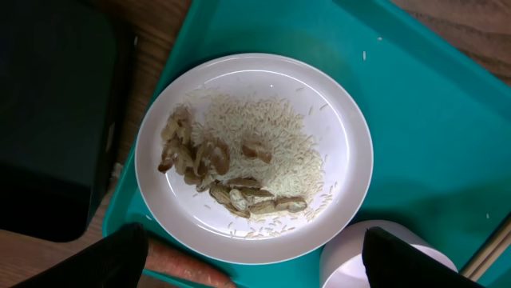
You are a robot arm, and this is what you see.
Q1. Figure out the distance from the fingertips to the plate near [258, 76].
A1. 12.7 centimetres

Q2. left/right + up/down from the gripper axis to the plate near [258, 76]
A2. right: 0.2 centimetres / up: 3.4 centimetres

